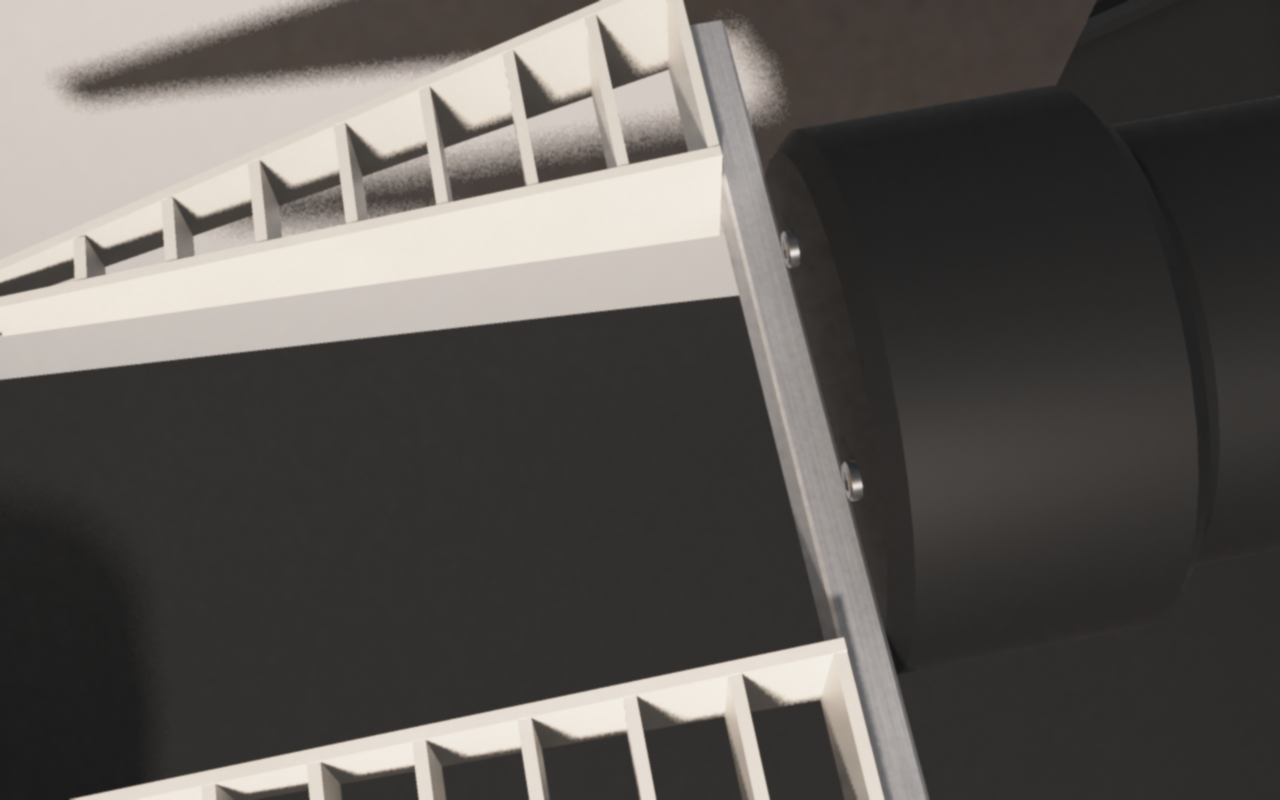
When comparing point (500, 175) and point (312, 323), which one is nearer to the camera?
point (500, 175)

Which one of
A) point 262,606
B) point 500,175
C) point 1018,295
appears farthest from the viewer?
point 262,606

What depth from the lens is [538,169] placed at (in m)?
0.360

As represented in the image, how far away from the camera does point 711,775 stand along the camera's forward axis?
39.9 cm

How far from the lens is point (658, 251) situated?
1.343ft

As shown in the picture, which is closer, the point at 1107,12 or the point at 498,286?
the point at 498,286

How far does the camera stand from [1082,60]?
1.538 ft

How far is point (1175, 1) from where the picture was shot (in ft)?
1.546

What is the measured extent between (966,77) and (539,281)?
126 millimetres

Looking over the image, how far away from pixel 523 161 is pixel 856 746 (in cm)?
9.4

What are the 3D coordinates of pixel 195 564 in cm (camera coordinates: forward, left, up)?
(41.6, 11.5, -4.3)

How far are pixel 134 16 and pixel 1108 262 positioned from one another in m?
0.184

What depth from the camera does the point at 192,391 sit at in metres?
0.432

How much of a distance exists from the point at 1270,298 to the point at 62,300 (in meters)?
0.160

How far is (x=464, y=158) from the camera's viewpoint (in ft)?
1.153

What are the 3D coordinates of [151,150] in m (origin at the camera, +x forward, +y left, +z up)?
(0.332, 0.101, 0.051)

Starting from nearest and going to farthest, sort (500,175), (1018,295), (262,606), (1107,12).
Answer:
(1018,295), (500,175), (262,606), (1107,12)

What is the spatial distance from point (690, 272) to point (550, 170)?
7.3 cm

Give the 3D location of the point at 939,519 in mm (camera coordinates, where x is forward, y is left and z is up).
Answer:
(185, -34, -14)

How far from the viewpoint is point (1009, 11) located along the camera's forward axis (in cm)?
32.3

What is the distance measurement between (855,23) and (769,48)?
0.018 metres

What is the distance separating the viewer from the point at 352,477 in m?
0.424
